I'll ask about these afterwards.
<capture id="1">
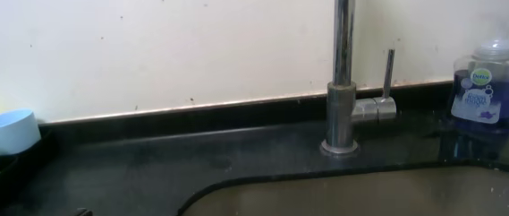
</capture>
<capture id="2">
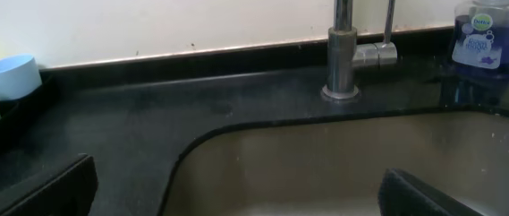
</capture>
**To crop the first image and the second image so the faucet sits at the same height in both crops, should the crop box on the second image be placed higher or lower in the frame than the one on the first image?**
higher

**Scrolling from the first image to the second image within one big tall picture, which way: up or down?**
down

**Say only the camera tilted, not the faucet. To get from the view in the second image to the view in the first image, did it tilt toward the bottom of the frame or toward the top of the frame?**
toward the top of the frame

